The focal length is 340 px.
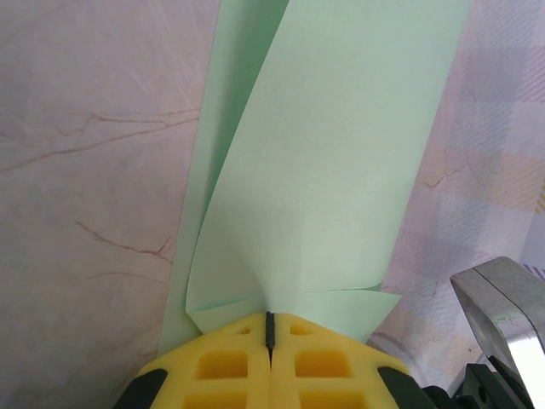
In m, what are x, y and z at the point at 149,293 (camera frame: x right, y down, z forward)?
(-0.023, 0.017, 0.066)

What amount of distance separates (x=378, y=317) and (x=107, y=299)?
0.417 ft

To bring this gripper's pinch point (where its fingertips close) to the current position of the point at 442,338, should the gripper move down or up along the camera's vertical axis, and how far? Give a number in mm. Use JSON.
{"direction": "down", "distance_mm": 70}

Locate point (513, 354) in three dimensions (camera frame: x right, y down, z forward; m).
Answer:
(0.077, 0.046, 0.103)

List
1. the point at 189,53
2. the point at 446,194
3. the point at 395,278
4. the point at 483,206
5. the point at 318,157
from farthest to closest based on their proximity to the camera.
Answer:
the point at 483,206, the point at 446,194, the point at 395,278, the point at 318,157, the point at 189,53

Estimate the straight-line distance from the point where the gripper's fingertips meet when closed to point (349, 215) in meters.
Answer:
0.045

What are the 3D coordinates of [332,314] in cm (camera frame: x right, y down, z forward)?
(2.3, 3.9, 12.0)

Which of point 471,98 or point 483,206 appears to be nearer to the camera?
point 471,98

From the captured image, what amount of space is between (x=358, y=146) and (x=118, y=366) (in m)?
0.086

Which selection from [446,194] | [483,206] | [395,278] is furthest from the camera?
[483,206]

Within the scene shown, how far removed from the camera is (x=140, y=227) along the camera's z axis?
6.2 centimetres

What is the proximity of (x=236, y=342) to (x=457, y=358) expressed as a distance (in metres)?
0.351

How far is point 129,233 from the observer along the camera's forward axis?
60mm

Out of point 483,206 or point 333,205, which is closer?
point 333,205

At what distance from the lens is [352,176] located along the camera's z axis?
0.107 meters

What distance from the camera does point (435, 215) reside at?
6.96 inches

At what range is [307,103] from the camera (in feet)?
0.275

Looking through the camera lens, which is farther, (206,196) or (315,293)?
(315,293)

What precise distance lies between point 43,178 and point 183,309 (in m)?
0.039

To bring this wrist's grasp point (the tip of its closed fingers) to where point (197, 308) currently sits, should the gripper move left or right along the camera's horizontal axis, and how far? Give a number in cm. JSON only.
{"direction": "left", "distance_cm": 1.7}

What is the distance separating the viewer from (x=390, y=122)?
0.116m

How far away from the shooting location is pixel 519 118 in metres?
0.269

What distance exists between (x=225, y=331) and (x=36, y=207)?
0.048 m

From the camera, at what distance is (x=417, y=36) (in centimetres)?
11.6

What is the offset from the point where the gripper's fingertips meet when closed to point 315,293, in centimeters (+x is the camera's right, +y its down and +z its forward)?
(1.5, -0.7, 1.5)

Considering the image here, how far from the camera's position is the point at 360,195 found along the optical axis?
113 millimetres

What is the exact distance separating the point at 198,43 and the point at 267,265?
5.5 centimetres
